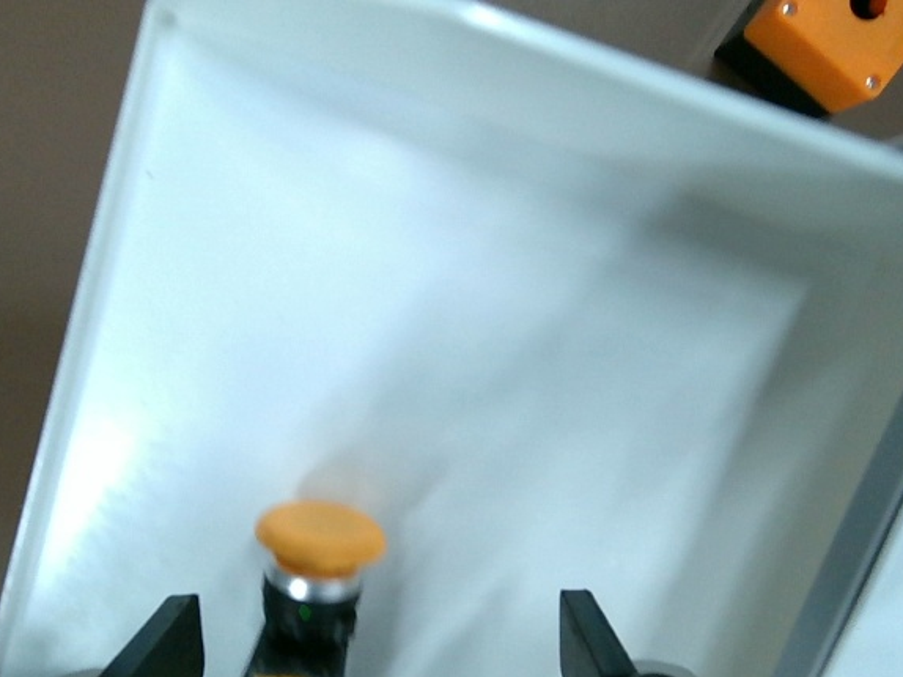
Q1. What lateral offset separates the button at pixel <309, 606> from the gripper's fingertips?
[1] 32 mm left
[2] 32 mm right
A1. 1

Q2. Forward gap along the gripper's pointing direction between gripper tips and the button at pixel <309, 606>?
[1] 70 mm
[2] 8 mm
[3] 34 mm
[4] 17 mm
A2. 1

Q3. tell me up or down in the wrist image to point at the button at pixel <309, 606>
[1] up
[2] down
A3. 2

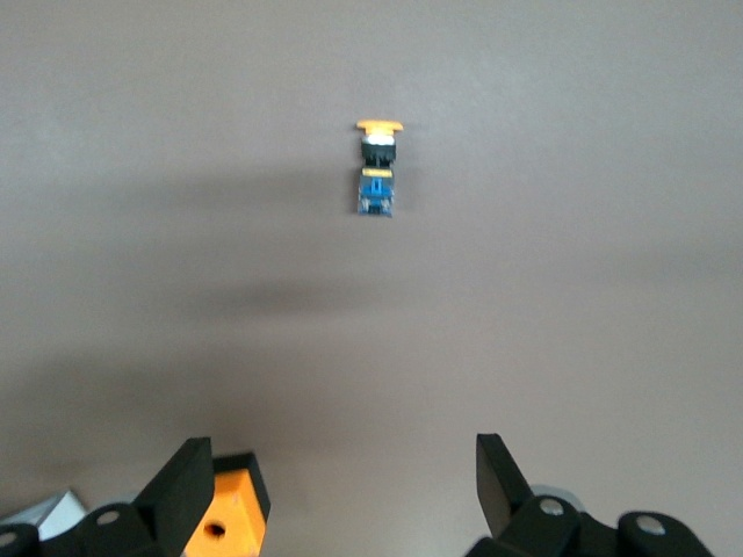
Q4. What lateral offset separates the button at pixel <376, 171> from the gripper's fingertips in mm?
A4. 15 mm right

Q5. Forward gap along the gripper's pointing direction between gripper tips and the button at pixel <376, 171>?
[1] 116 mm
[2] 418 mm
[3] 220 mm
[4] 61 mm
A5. 3

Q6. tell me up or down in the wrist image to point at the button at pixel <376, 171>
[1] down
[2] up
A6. 2

